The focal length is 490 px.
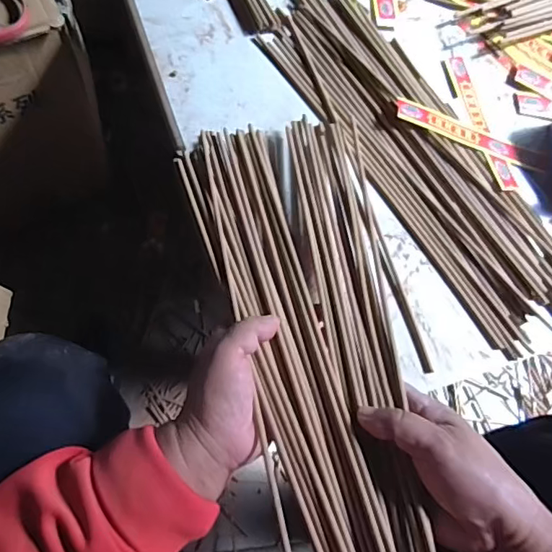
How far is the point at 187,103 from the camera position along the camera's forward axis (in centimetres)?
44.4

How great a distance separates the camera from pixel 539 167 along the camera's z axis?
50.4cm

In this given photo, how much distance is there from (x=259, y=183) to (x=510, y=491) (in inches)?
10.55

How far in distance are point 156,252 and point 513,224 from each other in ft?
1.856

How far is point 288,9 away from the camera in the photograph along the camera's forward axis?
1.620ft

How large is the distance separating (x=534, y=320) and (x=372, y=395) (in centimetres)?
17.1

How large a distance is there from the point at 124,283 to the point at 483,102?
566 millimetres

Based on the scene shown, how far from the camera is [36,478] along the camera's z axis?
11.85 inches

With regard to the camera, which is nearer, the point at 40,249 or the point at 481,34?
the point at 481,34

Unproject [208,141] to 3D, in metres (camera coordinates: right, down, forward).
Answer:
(-0.061, -0.118, 0.419)

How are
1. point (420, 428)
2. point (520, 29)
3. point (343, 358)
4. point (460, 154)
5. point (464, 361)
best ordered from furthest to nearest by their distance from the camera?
1. point (520, 29)
2. point (460, 154)
3. point (464, 361)
4. point (343, 358)
5. point (420, 428)

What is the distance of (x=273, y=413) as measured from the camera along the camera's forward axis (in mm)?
347

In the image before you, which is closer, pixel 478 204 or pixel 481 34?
pixel 478 204

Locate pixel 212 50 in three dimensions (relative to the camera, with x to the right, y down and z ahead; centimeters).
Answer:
(-6.4, -22.3, 46.6)

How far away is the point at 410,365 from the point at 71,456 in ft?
0.869

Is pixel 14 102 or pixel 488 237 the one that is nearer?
pixel 488 237

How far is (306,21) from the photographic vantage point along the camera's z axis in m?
0.491

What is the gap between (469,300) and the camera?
446mm

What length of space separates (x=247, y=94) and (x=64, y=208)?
477 mm

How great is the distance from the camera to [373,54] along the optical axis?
19.51 inches

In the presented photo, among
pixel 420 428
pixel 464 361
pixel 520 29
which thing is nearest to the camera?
pixel 420 428

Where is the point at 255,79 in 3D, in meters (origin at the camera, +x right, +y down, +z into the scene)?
(-0.022, -0.190, 0.465)

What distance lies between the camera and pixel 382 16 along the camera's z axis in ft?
1.694
